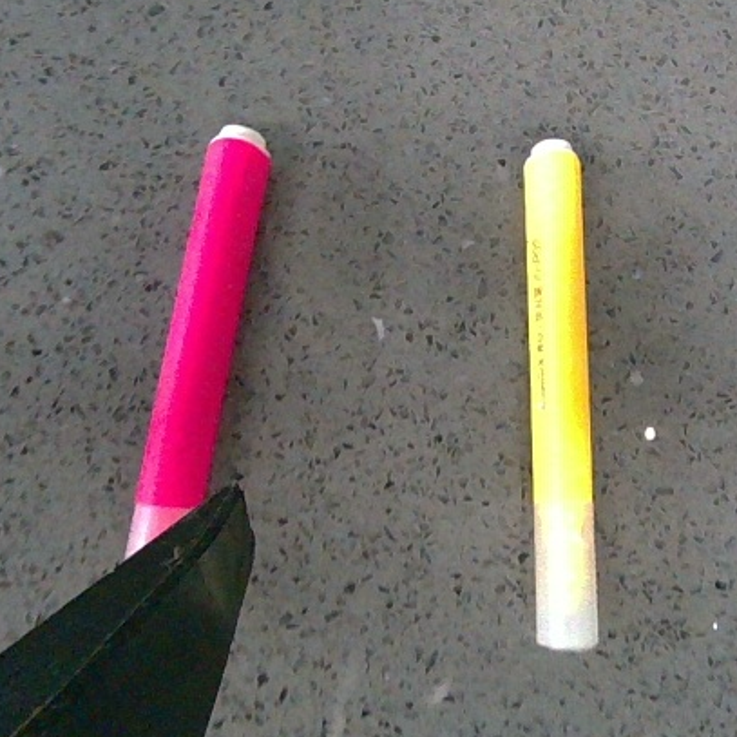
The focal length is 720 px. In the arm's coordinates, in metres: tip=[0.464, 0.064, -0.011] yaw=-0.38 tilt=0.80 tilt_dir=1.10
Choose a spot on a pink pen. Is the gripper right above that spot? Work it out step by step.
Pink pen: pixel (220, 243)
Going straight down, the gripper lands at: (472, 528)
Offset right in the picture ≈ -0.065 m
Offset up in the picture ≈ 0.066 m
Picture right, in the arm's axes = (cos(yaw), sin(yaw)) = (cos(-0.38), sin(-0.38)) = (0.929, -0.371)
Picture up, in the arm's axes = (-sin(yaw), cos(yaw)) = (0.371, 0.929)
Move = offset right × picture right + offset up × picture up = -0.065 × (0.929, -0.371) + 0.066 × (0.371, 0.929) = (-0.036, 0.085) m
Target = tip + move = (0.464, 0.064) + (-0.036, 0.085) = (0.428, 0.149) m
Length of the move = √((-0.036)² + 0.085²) = 0.092 m
Lined up (within 0.02 m)? 0.092 ≥ 0.02, so no
